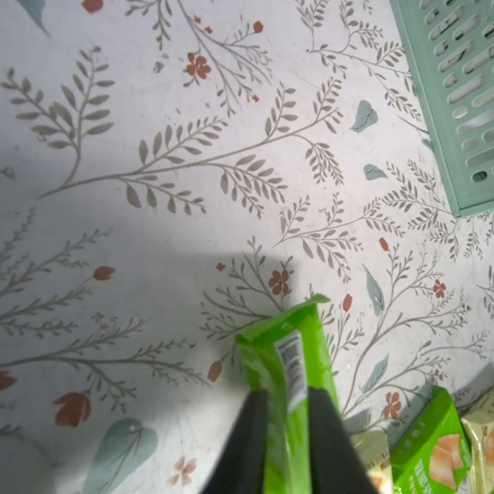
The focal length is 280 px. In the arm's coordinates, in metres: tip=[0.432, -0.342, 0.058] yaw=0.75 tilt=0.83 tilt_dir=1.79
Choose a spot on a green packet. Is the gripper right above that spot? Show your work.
Green packet: at (430, 455)
Spot straight below the gripper: (283, 403)
Gap right in the picture ~ 0.116 m
Gap up in the picture ~ -0.049 m
Picture right, in the arm's axes = (cos(yaw), sin(yaw)) = (cos(0.75), sin(0.75)) = (0.732, 0.682)
Picture up, in the arm's axes = (-sin(yaw), cos(yaw)) = (-0.682, 0.732)
Move = gap right * picture right + gap up * picture up = 0.116 * (0.732, 0.682) + (-0.049) * (-0.682, 0.732) = (0.118, 0.043) m
Target = tip + move = (0.432, -0.342) + (0.118, 0.043) = (0.550, -0.299) m
Length of the move = sqrt(0.118**2 + 0.043**2) = 0.126 m
Lined up (within 0.02 m)? 0.126 >= 0.02, so no
